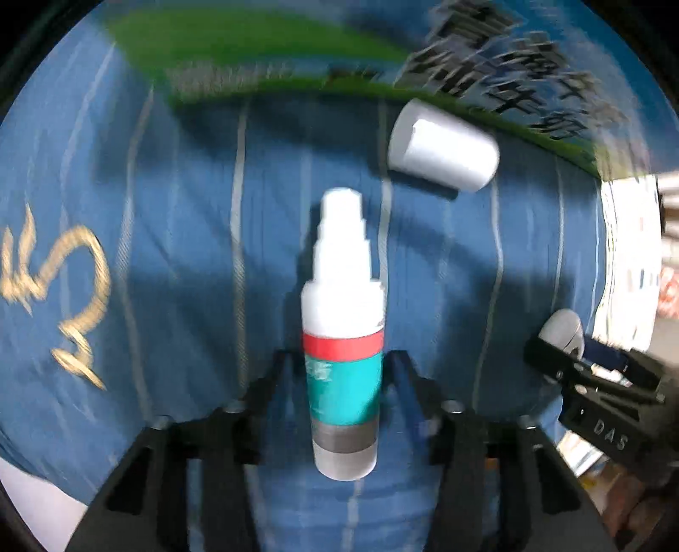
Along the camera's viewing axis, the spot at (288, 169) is 10.4 centimeters out.
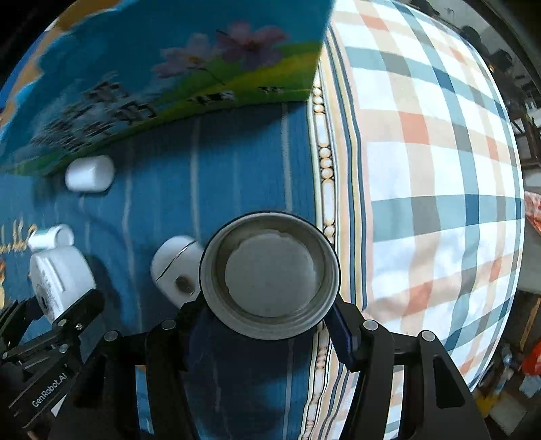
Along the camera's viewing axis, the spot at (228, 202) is 12.9 centimeters out.
